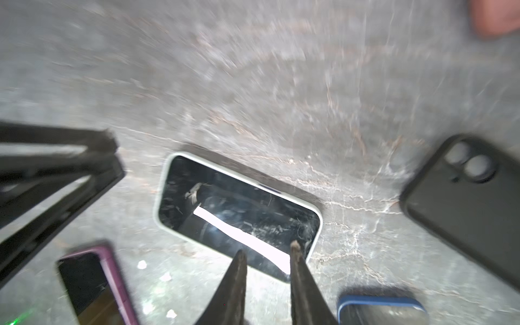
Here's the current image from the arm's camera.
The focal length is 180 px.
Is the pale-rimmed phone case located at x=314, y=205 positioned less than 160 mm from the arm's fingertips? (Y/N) Y
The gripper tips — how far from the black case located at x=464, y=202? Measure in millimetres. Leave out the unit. 165
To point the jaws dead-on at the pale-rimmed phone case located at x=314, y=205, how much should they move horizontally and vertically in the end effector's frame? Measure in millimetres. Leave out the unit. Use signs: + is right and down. 45, 25
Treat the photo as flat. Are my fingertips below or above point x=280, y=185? below
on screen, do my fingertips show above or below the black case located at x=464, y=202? below
